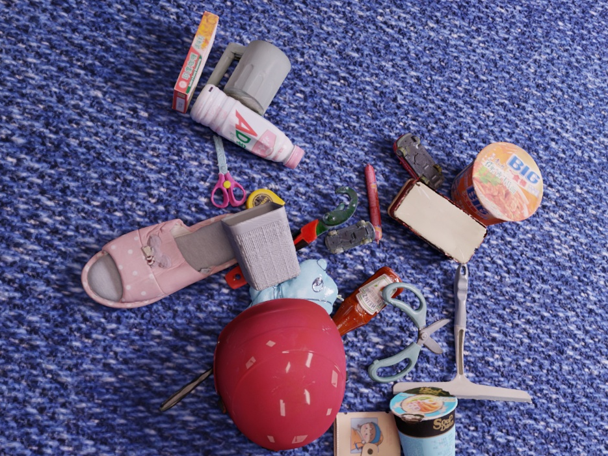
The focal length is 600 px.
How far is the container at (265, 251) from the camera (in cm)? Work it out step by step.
Edge pixels: (250, 208), (276, 285)
Physical size across the view ≈ 12.7 cm
Apparent size = √((276 − 250)² + (285 − 208)²) = 81 px
Distance = focal length × physical size / apparent size = 600 × 12.7 / 81 = 94.1 cm
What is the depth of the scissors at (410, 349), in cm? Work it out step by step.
Edge pixels: (409, 283), (391, 382)
Physical size across the view ≈ 17.1 cm
Apparent size = √((409 − 391)² + (382 − 283)²) = 101 px
Distance = focal length × physical size / apparent size = 600 × 17.1 / 101 = 101.6 cm
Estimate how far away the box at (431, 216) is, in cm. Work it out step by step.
Edge pixels: (398, 193), (477, 248)
Physical size across the view ≈ 17.5 cm
Apparent size = √((477 − 398)² + (248 − 193)²) = 96 px
Distance = focal length × physical size / apparent size = 600 × 17.5 / 96 = 109.4 cm
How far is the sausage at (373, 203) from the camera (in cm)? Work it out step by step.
Edge pixels: (368, 163), (378, 242)
Physical size across the view ≈ 14.6 cm
Apparent size = √((378 − 368)² + (242 − 163)²) = 80 px
Distance = focal length × physical size / apparent size = 600 × 14.6 / 80 = 109.5 cm
